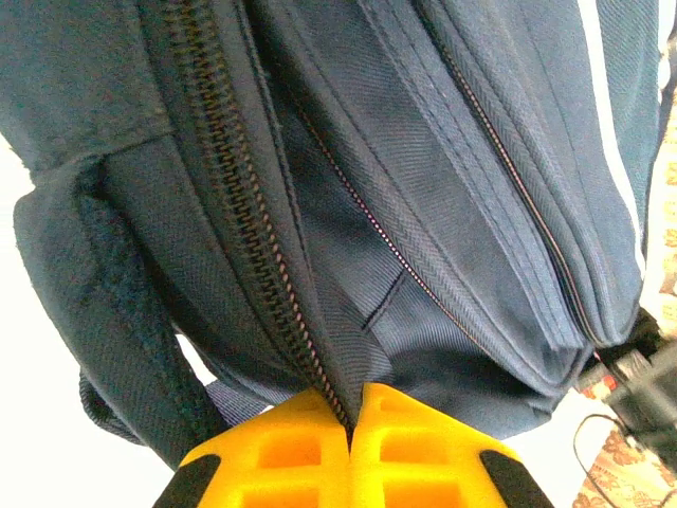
Input: Can you measure the spot at pixel 32,387 to the spot at pixel 317,352? Measure in centimeters.
Output: 15.1 cm or so.
Input: Tell me the distance from the viewpoint to the spot at pixel 32,387. Measure in centimeters.
Output: The camera is 16.0 cm from the spot at pixel 32,387.
Input: Between the spot at pixel 117,261 and the spot at pixel 518,176, what's closest to the camera?
Output: The nearer one is the spot at pixel 117,261.
